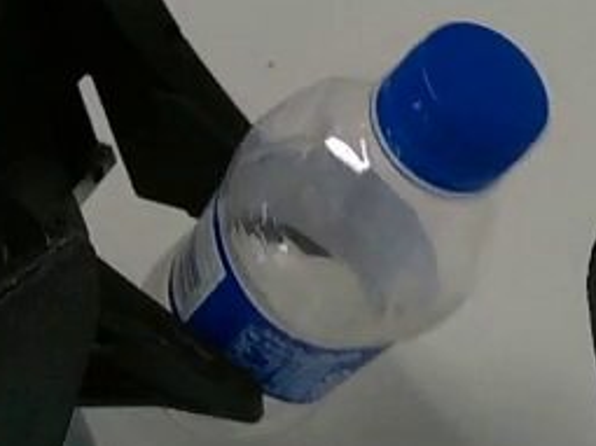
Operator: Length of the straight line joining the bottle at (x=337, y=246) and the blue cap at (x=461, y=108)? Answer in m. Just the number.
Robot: 0.044
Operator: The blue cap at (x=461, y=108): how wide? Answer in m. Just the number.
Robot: 0.033
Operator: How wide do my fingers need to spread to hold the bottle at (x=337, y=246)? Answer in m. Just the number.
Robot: 0.061
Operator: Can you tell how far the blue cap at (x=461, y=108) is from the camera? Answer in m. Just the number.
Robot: 0.174
